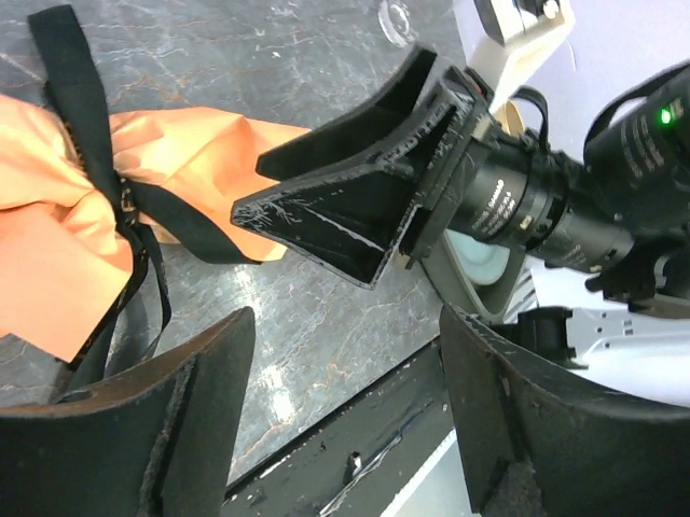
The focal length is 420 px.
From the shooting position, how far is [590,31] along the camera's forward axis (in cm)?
70.5

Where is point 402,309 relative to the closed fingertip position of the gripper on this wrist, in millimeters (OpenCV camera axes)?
(64, 41, 362)

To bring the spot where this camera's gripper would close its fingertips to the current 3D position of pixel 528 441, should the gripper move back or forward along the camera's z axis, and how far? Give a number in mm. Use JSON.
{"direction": "back", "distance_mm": 74}

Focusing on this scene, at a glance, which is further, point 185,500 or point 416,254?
point 416,254

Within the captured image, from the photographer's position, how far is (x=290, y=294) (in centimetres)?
38.5

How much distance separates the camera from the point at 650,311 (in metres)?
0.24

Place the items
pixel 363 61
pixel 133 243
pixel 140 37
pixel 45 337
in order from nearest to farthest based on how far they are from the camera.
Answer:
pixel 45 337 < pixel 133 243 < pixel 140 37 < pixel 363 61

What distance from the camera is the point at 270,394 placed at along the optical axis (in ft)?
1.15

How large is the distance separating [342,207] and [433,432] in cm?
40.5

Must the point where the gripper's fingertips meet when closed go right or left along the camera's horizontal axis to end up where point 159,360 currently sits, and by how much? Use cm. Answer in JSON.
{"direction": "left", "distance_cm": 4.2}

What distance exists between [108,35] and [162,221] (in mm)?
157

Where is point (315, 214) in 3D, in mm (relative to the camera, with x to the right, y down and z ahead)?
(-17, -22, 202)

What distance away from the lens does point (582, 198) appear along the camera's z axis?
0.670ft

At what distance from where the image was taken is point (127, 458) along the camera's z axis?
0.06 m

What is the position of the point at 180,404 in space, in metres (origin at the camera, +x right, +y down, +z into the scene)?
(-0.034, 0.029, 0.083)

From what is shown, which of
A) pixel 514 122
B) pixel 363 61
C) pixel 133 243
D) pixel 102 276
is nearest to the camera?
pixel 102 276

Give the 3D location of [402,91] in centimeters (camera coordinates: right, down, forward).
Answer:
(2.8, -9.2, 23.0)

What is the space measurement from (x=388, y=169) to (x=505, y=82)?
2.46 inches

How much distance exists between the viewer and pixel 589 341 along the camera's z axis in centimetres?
48.7

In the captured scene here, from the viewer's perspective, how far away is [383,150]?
0.18 m

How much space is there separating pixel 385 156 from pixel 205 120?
0.488ft

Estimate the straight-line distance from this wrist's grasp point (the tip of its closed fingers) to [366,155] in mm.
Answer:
74

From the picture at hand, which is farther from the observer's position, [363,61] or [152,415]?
[363,61]

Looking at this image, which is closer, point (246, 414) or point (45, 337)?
point (45, 337)

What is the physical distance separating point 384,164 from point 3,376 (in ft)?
0.76

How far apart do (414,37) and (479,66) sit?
1.734 feet

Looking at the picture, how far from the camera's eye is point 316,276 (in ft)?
1.35
